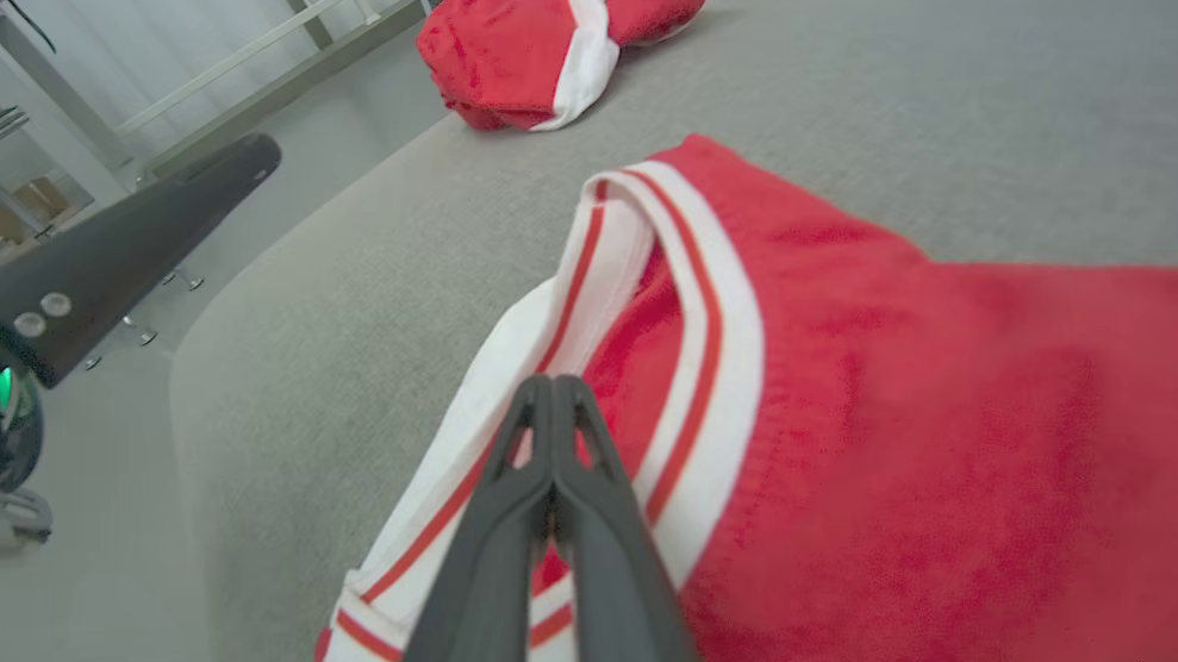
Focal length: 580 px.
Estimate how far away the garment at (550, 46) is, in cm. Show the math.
Real size ≈ 16.4 cm
Opposite edges: (428, 65), (682, 26)
Size in the image = sqrt((682 - 428)^2 + (65 - 26)^2) = 257 px
Depth = focal length * real size / size in the image = 580 * 16.4 / 257 = 37.0 cm
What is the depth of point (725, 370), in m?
0.111
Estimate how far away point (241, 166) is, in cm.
15.0
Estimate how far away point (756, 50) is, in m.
0.318
